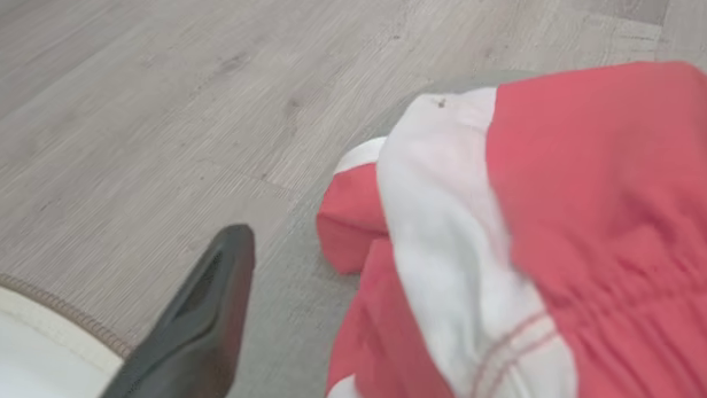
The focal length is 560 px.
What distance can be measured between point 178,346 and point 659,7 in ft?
3.848

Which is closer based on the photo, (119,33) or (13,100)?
(13,100)

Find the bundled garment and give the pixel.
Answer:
[635,240]

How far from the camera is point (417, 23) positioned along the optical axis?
3.382 ft

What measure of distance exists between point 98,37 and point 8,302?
716mm

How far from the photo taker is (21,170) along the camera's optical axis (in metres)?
0.839

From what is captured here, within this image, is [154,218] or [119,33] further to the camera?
[119,33]

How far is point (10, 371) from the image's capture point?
524mm

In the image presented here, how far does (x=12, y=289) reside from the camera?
1.654ft

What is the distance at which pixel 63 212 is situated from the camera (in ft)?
2.551

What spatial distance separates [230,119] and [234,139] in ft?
0.157

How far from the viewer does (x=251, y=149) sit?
2.731ft

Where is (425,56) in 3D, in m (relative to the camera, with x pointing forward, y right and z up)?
(0.959, 0.124, 0.245)

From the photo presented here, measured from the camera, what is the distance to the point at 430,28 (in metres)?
1.017

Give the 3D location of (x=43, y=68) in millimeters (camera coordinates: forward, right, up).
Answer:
(1022, -568, 240)

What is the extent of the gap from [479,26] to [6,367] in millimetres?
877

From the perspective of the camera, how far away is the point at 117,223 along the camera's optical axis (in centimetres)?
75.9

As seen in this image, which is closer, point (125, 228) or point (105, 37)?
point (125, 228)
